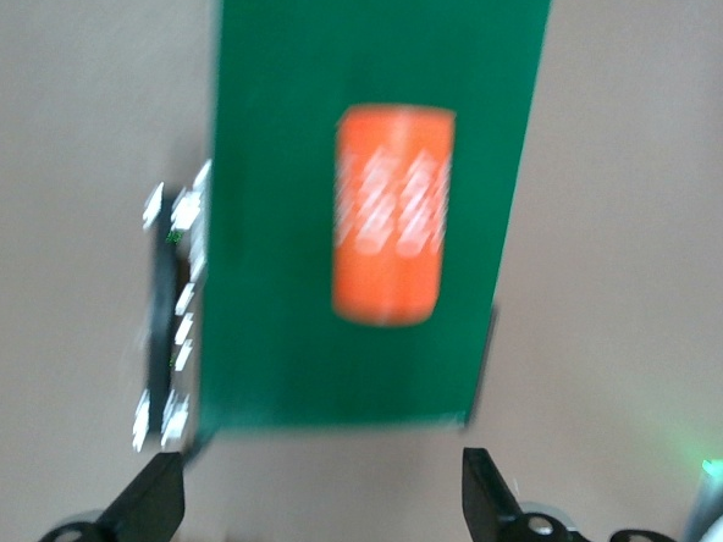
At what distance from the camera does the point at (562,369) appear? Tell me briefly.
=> The distance from the camera to the point at (562,369) is 36.9 centimetres.
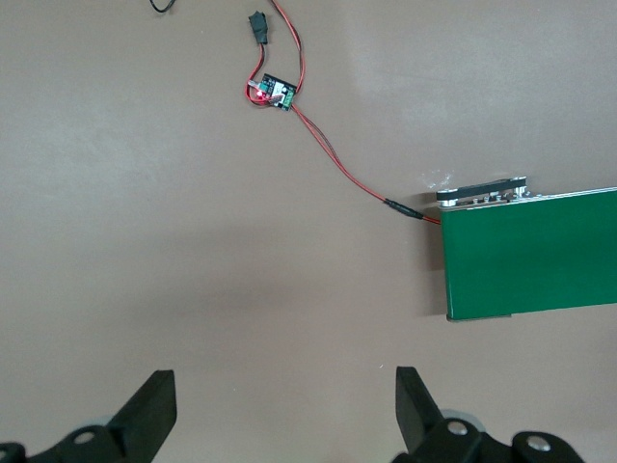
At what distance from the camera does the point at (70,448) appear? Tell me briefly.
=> The distance from the camera to the point at (70,448) is 9.9 centimetres.
